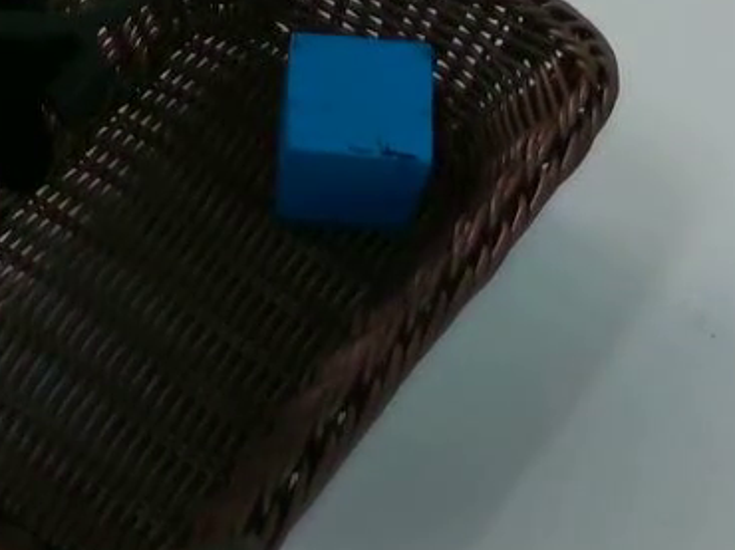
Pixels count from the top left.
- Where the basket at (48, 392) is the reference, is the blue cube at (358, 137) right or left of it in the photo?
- right
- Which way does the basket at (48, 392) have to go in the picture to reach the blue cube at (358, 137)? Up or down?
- up
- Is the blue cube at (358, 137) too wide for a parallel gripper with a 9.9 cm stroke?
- no
